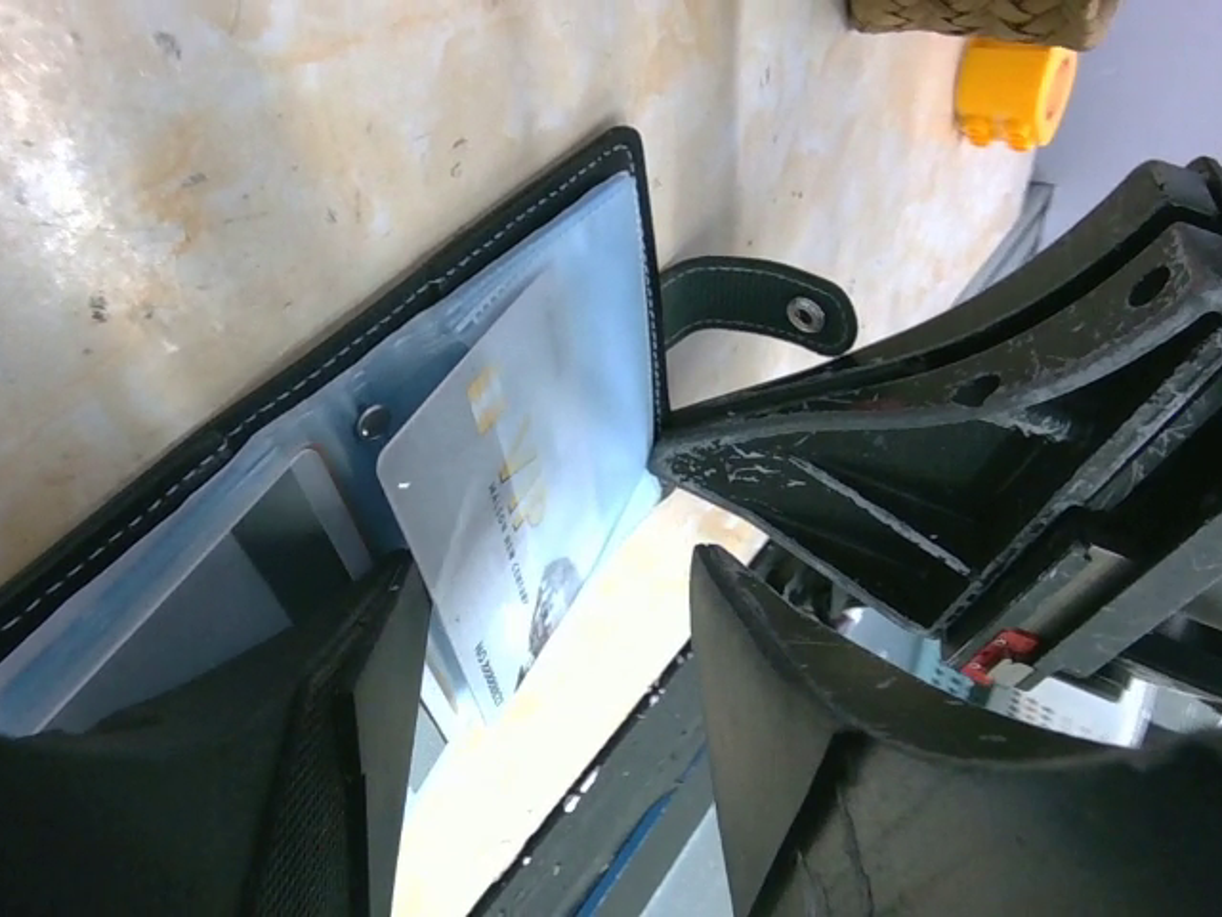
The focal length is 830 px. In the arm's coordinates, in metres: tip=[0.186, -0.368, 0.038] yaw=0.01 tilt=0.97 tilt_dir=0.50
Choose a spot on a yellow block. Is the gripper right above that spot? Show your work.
Yellow block: at (1016, 77)
Spot straight below the gripper: (488, 536)
Gap right in the image ≈ 0.292 m
Gap up in the image ≈ 0.073 m
Image right, in the arm's axes = (cos(yaw), sin(yaw)) = (cos(0.01), sin(0.01)) = (1.000, 0.010)
Image up, in the arm's axes = (-sin(yaw), cos(yaw)) = (-0.010, 1.000)
Move = gap right · image right + gap up · image up = 0.292 · (1.000, 0.010) + 0.073 · (-0.010, 1.000) = (0.291, 0.076) m
Target = tip + move = (0.186, -0.368) + (0.291, 0.076) = (0.477, -0.292) m
Distance to move = √(0.291² + 0.076²) = 0.301 m
Lined up (within 0.02 m)? 0.301 ≥ 0.02, so no
